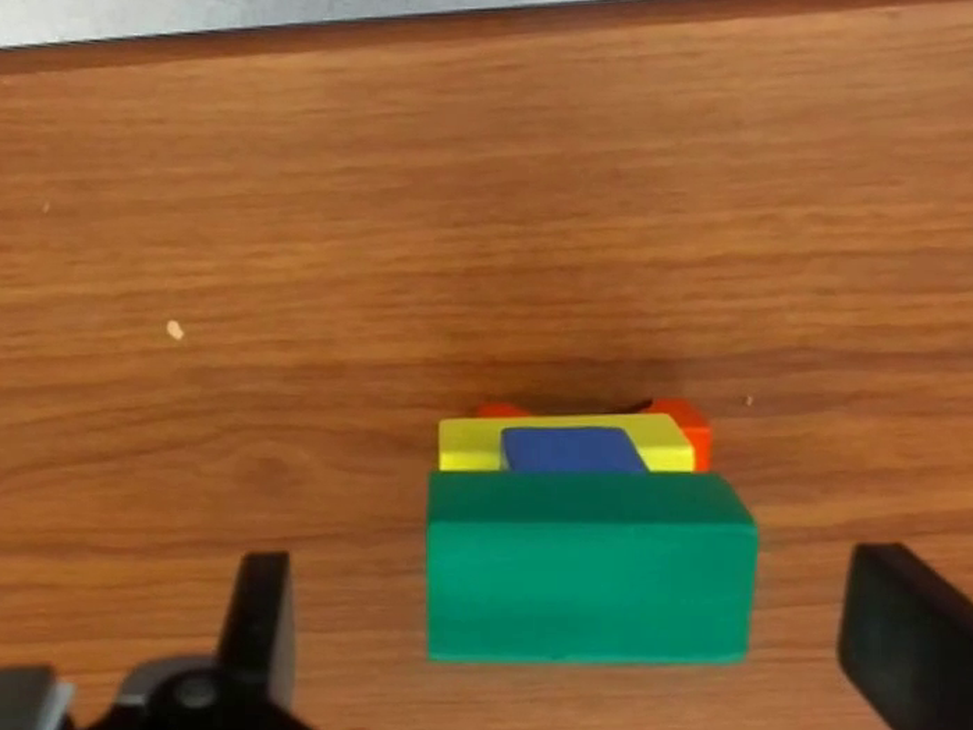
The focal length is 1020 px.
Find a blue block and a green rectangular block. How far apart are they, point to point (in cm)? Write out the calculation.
Blue block: at (572, 450), depth: about 23.1 cm
Green rectangular block: at (590, 573), depth: about 18.9 cm
Difference across the image: about 2.4 cm
Depth difference = 23.1 - 18.9 = 4.2 cm
Distance = sqrt(difference across the image^2 + depth difference^2) = sqrt(2.4^2 + 4.2^2) = 4.8 cm
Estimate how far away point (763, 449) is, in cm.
31.2
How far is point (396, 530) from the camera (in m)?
0.33
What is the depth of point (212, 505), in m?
0.33
